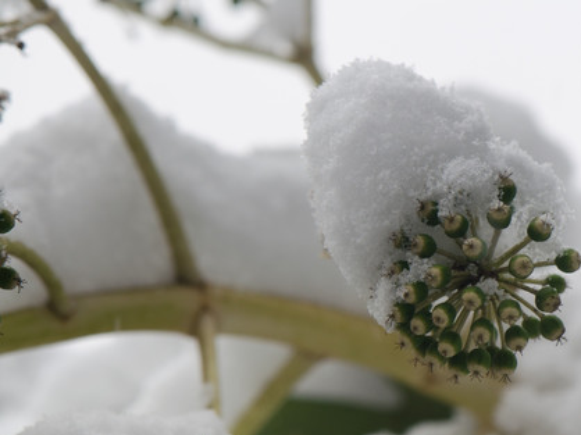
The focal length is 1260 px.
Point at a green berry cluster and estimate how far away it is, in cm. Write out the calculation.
Pixel: (477, 289)
Edge pixels: (416, 363), (544, 214)
Size in pixels = sqrt((544 - 416)**2 + (363 - 214)**2) = 196 px
Physical size ~ 3.6 cm
Distance = focal length * physical size / size in pixels = 1260 * 3.6 / 196 = 23.1 cm
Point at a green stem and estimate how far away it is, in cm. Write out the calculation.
Pixel: (209, 355)
Edge pixels: (203, 309), (217, 413)
Size in pixels = sqrt((217 - 203)**2 + (413 - 309)**2) = 105 px
Physical size ~ 2.7 cm
Distance = focal length * physical size / size in pixels = 1260 * 2.7 / 105 = 32.4 cm
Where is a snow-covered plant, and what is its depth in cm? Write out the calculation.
Pixel: (435, 220)
Edge pixels: (338, 72), (524, 345)
Size in pixels = sqrt((524 - 338)**2 + (345 - 72)**2) = 330 px
Physical size ~ 6.1 cm
Distance = focal length * physical size / size in pixels = 1260 * 6.1 / 330 = 23.3 cm
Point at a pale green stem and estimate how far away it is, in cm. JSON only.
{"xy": [271, 398], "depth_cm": 36.1}
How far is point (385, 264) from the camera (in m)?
0.231
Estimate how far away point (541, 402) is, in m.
0.381
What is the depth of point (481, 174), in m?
0.230
